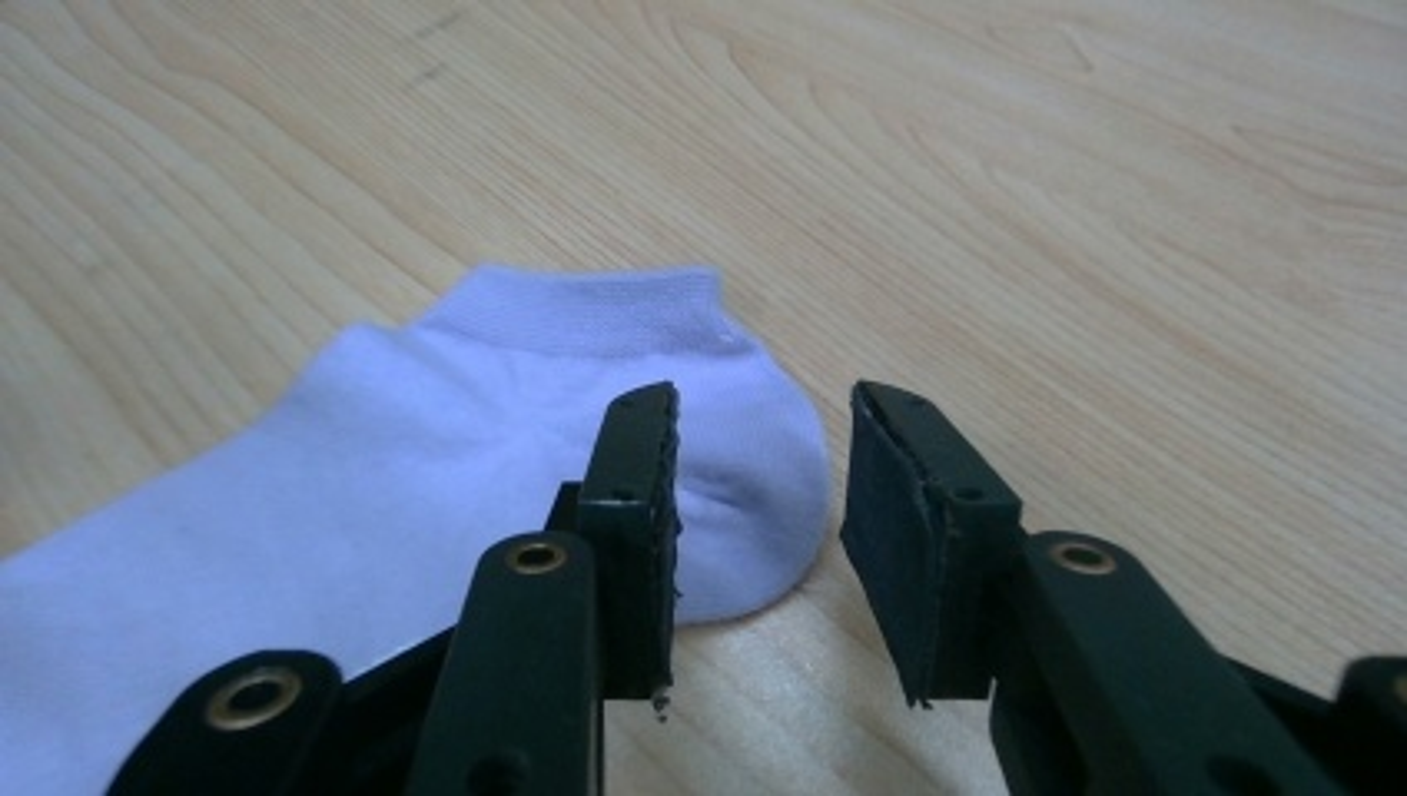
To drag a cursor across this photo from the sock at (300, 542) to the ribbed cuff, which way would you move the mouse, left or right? right
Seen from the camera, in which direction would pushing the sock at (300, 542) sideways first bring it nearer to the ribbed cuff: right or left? right
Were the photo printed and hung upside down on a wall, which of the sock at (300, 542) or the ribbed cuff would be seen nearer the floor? the ribbed cuff
